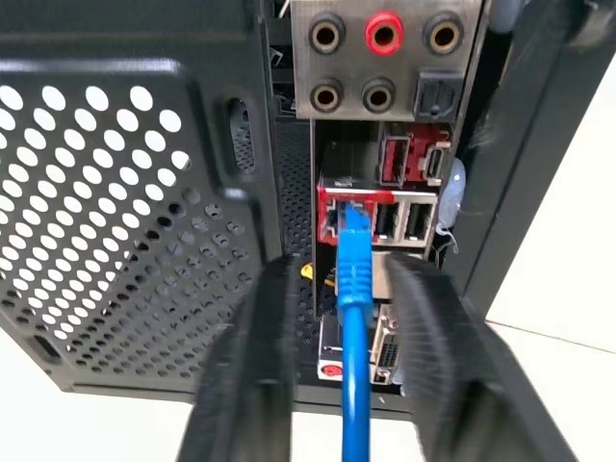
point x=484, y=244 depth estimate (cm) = 12
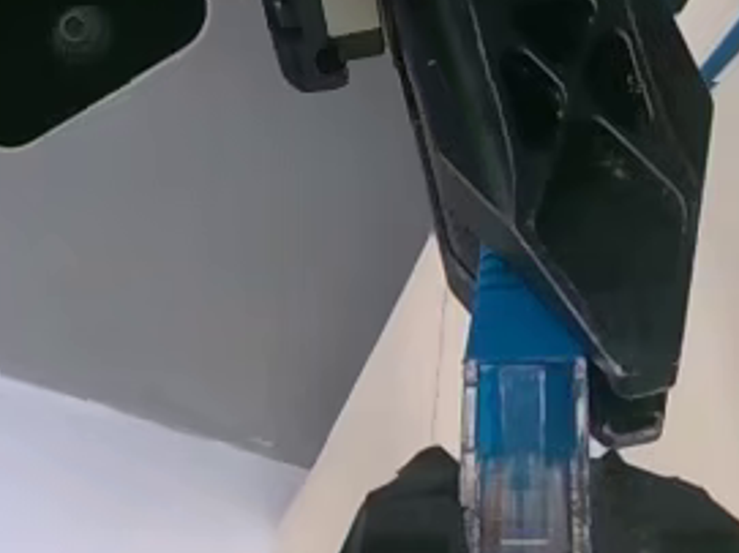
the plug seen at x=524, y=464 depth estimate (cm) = 9
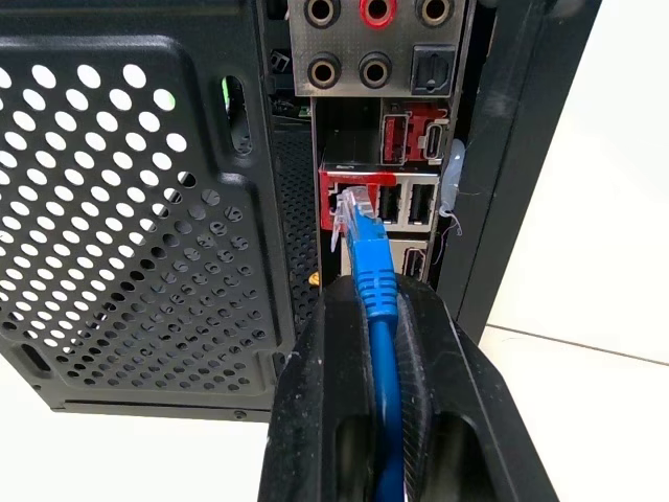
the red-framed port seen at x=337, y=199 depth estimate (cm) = 12
